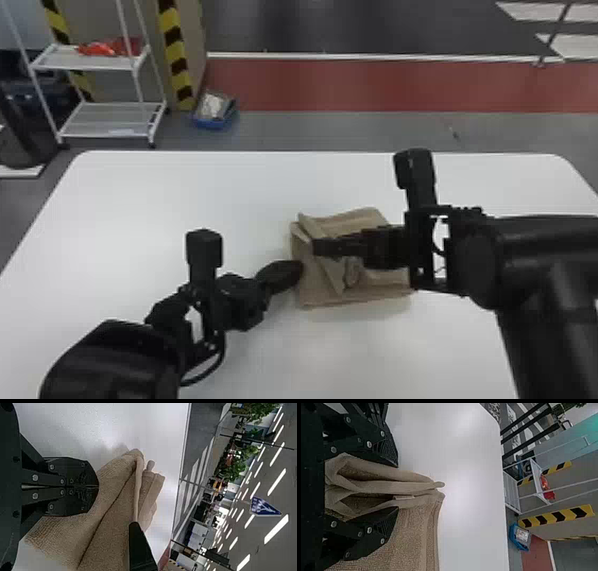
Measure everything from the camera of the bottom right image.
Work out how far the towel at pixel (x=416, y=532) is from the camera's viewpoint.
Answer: ~0.26 meters
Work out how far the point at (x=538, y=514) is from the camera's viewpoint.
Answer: ~1.89 meters
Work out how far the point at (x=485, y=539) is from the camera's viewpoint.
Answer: ~0.37 meters
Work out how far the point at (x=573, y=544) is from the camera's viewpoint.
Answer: ~3.33 meters
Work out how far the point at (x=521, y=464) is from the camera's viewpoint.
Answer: ~2.46 meters
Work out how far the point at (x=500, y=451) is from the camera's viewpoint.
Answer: ~0.59 meters
